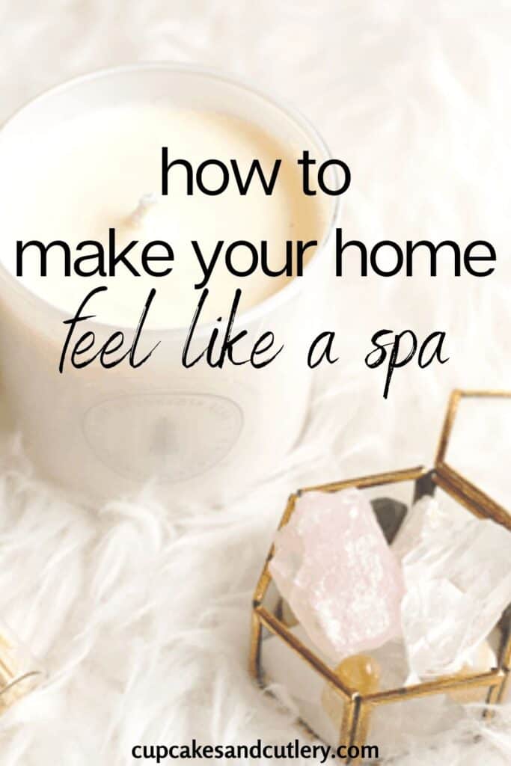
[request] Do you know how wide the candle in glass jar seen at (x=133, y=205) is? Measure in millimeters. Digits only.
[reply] 75
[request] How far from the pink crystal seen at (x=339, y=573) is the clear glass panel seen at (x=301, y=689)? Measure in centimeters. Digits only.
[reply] 3.6
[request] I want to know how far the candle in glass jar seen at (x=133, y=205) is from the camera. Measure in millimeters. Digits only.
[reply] 482
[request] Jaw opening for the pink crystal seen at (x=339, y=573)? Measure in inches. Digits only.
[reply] 1.1
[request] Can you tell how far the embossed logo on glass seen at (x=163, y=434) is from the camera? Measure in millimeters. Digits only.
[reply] 486
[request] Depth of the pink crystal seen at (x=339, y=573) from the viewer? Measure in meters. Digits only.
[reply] 0.473
